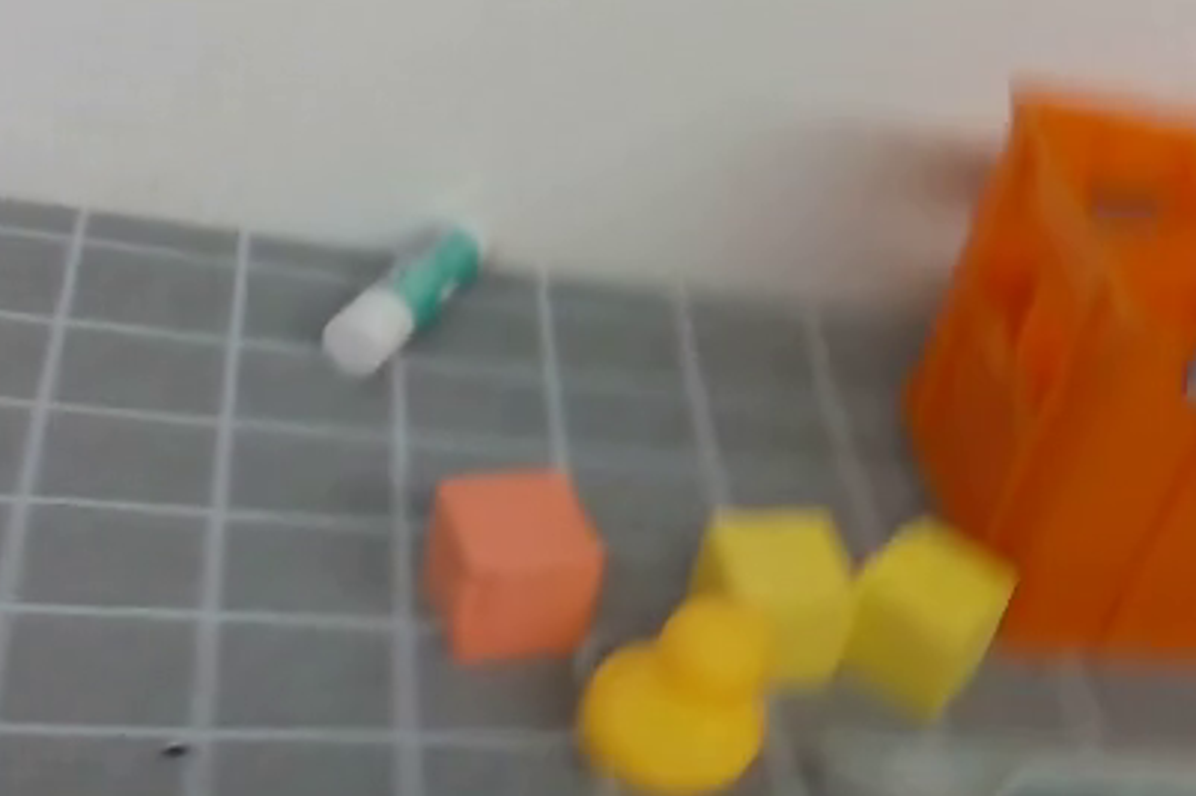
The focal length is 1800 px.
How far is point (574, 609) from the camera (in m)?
0.487
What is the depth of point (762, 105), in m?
0.610
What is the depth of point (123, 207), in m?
0.601
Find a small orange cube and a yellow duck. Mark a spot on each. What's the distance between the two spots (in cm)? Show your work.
Small orange cube: at (517, 558), depth ≈ 47.0 cm
Yellow duck: at (675, 705), depth ≈ 46.0 cm
Offset in the image plane ≈ 5.6 cm
Depth offset = 47.0 - 46.0 = 1.0 cm
Straight-line distance = √(offset in the image plane² + depth offset²) = √(5.6² + 1.0²) = 5.7 cm
